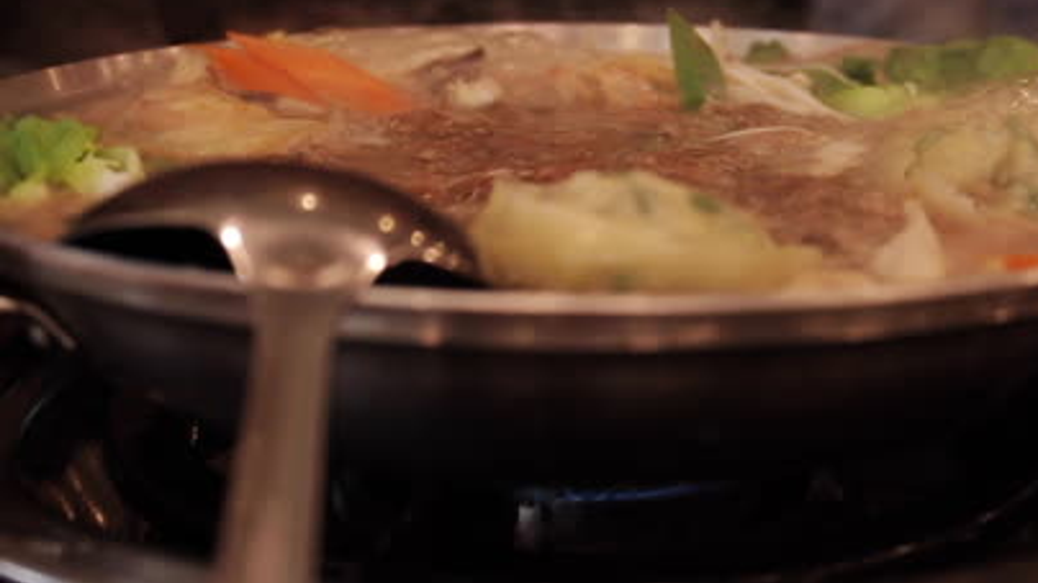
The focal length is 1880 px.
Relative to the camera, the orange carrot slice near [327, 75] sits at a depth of 18.2 inches.
